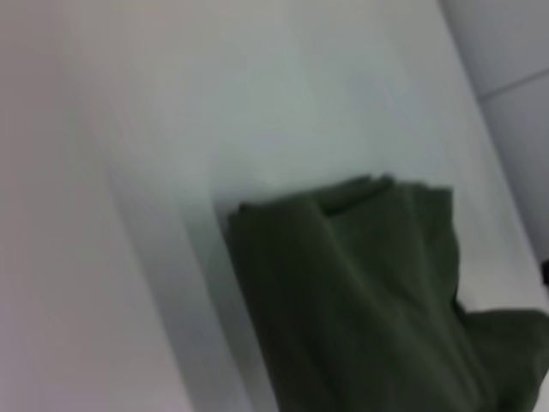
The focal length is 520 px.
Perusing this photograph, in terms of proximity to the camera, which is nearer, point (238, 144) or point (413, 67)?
point (238, 144)

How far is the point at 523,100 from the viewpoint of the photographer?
2.350 ft

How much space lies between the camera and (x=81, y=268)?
19.8cm

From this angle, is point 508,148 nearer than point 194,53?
No

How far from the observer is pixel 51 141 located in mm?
205

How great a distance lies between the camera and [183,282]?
23.2cm

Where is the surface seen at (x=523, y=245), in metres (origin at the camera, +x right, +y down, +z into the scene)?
(0.321, 0.045, 0.664)

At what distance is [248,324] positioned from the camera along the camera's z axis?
255 millimetres

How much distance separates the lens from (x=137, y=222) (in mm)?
223

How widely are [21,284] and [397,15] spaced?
0.497 meters

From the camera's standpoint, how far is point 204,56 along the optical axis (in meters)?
0.291

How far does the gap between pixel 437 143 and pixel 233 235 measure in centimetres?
34.5

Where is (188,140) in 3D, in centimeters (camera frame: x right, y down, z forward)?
(-4.0, -3.4, 26.1)

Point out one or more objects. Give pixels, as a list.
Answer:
- shirt (369,300)

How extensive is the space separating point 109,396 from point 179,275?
0.059m

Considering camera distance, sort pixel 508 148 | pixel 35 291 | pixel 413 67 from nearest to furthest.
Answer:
pixel 35 291, pixel 413 67, pixel 508 148

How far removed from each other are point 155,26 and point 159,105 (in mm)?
46

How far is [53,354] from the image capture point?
18.1cm
